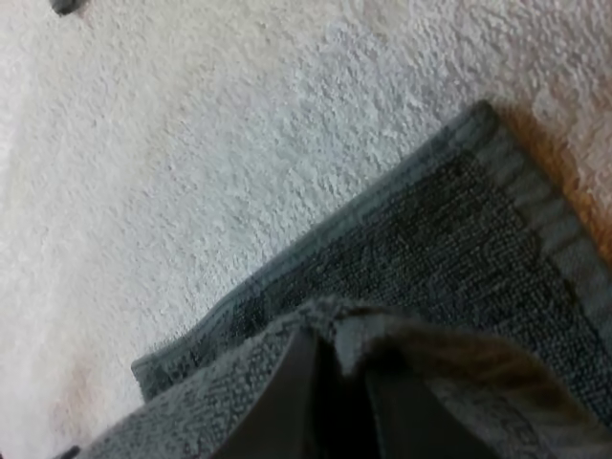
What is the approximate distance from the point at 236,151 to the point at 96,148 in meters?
0.120

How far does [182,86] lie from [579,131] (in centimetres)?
17.3

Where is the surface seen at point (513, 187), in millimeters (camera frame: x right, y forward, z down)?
(57, 167, -14)

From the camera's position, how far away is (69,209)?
36.7 centimetres

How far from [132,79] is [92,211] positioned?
9.6cm

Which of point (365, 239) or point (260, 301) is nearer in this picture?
point (365, 239)

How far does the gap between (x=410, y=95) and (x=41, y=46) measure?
0.253 meters

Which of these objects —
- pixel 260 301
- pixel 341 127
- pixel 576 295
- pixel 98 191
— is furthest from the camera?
pixel 98 191

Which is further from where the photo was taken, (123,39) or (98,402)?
(98,402)

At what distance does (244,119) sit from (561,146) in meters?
0.128

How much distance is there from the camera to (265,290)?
0.250 meters

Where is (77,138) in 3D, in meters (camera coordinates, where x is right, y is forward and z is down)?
(-0.135, 0.337, -0.058)

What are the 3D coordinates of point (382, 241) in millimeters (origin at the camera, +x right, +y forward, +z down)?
(24, 202, 1)

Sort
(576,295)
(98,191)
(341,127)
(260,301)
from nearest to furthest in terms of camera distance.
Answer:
(576,295) < (341,127) < (260,301) < (98,191)

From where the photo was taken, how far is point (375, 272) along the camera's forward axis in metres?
0.207

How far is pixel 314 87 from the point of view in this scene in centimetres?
21.0

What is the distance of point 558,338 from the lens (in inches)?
6.59

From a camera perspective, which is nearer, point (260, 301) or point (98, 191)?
point (260, 301)

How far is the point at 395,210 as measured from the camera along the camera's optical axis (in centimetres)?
19.5

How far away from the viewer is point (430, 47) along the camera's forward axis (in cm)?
17.5

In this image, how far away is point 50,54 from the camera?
1.100 feet

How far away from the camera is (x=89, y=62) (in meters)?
0.310

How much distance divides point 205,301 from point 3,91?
0.219 meters
